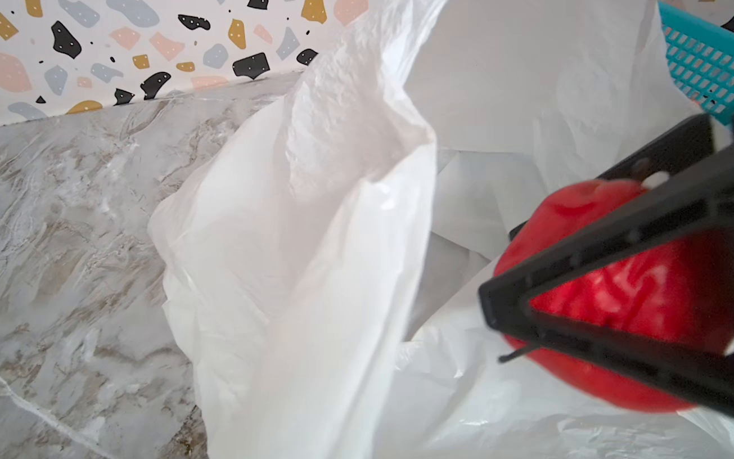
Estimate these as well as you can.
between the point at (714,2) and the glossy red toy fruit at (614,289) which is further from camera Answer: the point at (714,2)
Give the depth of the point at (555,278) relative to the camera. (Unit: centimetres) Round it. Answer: approximately 12 centimetres
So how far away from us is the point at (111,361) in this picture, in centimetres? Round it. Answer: approximately 31 centimetres
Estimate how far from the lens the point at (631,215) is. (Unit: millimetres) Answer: approximately 106 millimetres
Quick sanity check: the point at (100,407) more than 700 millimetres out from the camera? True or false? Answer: false
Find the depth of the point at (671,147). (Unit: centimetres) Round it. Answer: approximately 16 centimetres
